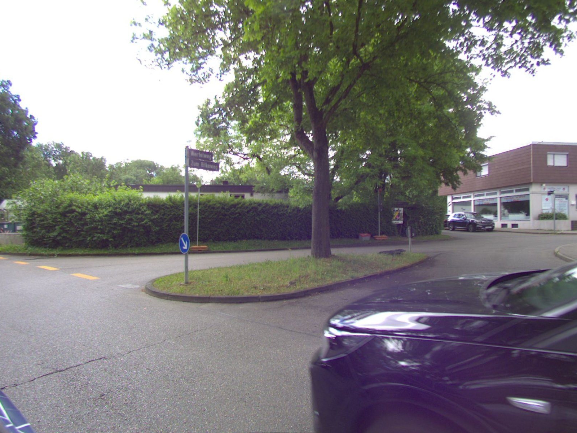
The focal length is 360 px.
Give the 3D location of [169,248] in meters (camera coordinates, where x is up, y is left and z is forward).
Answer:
(-1.51, 5.86, 17.47)

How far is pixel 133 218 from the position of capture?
16820 millimetres

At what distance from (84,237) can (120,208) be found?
2.35m

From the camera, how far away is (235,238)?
19.3 m

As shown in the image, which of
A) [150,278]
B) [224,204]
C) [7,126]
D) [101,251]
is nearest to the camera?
[150,278]

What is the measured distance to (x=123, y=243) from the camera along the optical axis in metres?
17.0

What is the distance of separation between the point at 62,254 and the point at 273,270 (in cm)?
1234

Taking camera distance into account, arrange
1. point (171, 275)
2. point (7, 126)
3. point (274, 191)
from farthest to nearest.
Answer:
point (7, 126), point (274, 191), point (171, 275)

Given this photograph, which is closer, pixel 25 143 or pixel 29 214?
pixel 29 214

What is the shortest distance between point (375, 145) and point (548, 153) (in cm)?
2340

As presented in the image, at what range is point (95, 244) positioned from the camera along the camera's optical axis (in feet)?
55.5

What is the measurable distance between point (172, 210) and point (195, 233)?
5.27 ft

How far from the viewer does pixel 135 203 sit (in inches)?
675

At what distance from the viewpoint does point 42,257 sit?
16.2m

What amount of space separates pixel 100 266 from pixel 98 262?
6.51 feet

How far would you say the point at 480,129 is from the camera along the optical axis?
10.8m

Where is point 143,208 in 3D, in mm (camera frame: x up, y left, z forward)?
(390, 7022, 17136)

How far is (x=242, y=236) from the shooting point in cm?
1948

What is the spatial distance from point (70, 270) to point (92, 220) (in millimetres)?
6018

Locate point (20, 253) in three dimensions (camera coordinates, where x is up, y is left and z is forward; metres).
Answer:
(-1.71, 12.74, 16.70)

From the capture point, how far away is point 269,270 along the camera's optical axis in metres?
8.97

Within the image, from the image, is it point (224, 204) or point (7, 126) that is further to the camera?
point (7, 126)
